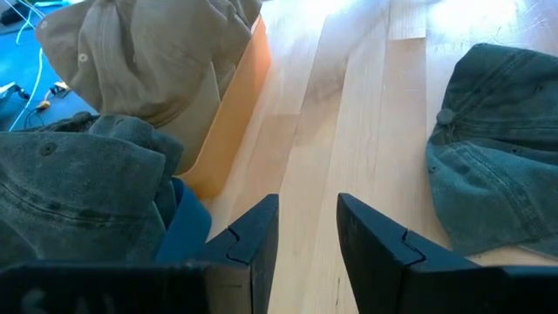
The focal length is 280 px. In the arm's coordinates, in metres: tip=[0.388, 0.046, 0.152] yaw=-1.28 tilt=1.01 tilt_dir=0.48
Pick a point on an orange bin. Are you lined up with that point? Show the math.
Orange bin: pixel (232, 131)
Going straight down, the gripper lands at: (348, 292)
Offset right in the image ≈ -0.106 m
Offset up in the image ≈ 0.170 m
Image right, in the arm's axes = (cos(yaw), sin(yaw)) = (cos(-1.28), sin(-1.28)) = (0.287, -0.958)
Image up, in the arm's axes = (-sin(yaw), cos(yaw)) = (0.958, 0.287)
Move = offset right · image right + offset up · image up = -0.106 · (0.287, -0.958) + 0.170 · (0.958, 0.287) = (0.132, 0.150) m
Target = tip + move = (0.388, 0.046) + (0.132, 0.150) = (0.520, 0.196) m
Length of the move = √(0.132² + 0.150²) = 0.200 m
Lined up (within 0.02 m)? 0.200 ≥ 0.02, so no
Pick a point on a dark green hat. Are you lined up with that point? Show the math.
Dark green hat: pixel (493, 182)
Going straight down, the gripper lands at: (348, 292)
Offset right in the image ≈ 0.113 m
Offset up in the image ≈ 0.054 m
Image right, in the arm's axes = (cos(yaw), sin(yaw)) = (cos(-1.28), sin(-1.28)) = (0.287, -0.958)
Image up, in the arm's axes = (-sin(yaw), cos(yaw)) = (0.958, 0.287)
Move = offset right · image right + offset up · image up = 0.113 · (0.287, -0.958) + 0.054 · (0.958, 0.287) = (0.084, -0.093) m
Target = tip + move = (0.388, 0.046) + (0.084, -0.093) = (0.472, -0.047) m
Length of the move = √(0.084² + (-0.093)²) = 0.125 m
Lined up (within 0.02 m)? 0.125 ≥ 0.02, so no
